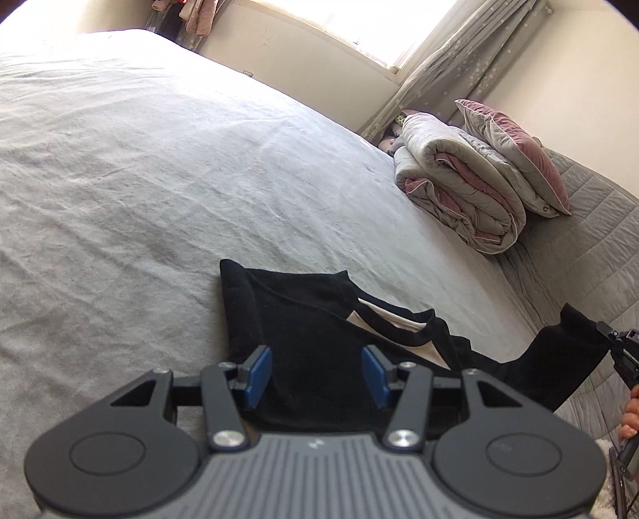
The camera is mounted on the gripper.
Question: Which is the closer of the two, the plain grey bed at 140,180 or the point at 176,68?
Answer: The plain grey bed at 140,180.

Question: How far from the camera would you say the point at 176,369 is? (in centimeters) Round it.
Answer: 18 centimeters.

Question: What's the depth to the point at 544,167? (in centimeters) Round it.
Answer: 75 centimeters.

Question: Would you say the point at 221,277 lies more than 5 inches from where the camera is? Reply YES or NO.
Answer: YES.

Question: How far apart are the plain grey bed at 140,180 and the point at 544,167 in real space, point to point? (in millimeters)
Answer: 1133 millimeters.

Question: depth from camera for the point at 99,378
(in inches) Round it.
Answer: 6 inches.

